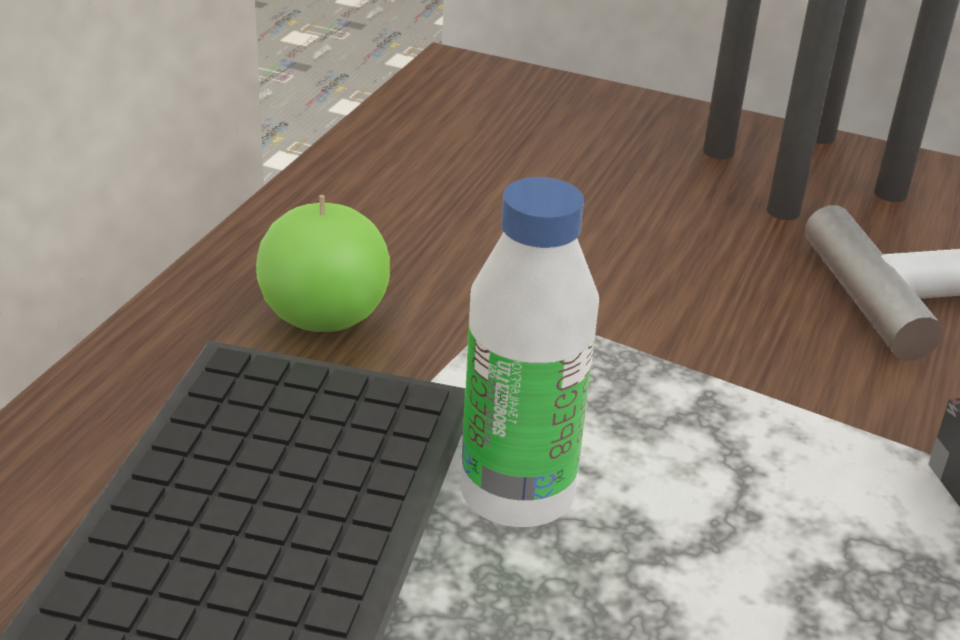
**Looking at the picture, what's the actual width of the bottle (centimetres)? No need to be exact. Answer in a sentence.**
Edge to edge, the bottle spans 5 cm.

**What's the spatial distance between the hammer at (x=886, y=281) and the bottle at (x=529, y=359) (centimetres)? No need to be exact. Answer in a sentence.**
The real-world distance between the hammer at (x=886, y=281) and the bottle at (x=529, y=359) is approximately 26 cm.

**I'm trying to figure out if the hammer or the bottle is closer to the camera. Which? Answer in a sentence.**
Of the hammer and the bottle, nearest the camera position is the bottle.

